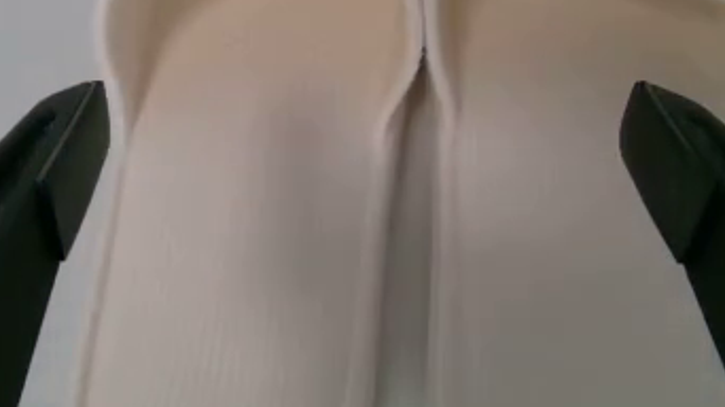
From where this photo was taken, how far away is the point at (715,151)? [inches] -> The camera is 4.1 in from the point at (715,151).
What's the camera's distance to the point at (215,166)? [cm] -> Roughly 21.9 cm.
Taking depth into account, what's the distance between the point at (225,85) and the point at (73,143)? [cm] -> My estimate is 13.4 cm.
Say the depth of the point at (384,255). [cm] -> Its depth is about 20.8 cm.
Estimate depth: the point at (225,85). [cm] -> Maybe 23.4 cm.
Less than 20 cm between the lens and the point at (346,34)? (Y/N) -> N
